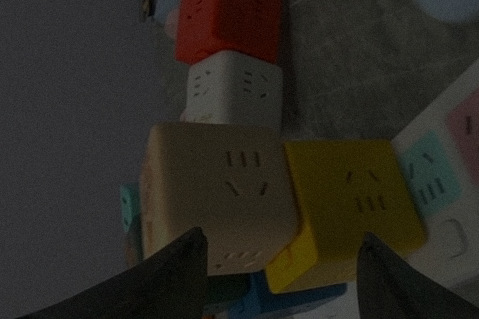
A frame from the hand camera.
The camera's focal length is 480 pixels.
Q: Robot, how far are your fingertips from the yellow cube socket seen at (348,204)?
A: It measures 3 inches.
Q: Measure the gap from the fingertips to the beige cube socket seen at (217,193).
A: approx 2 inches
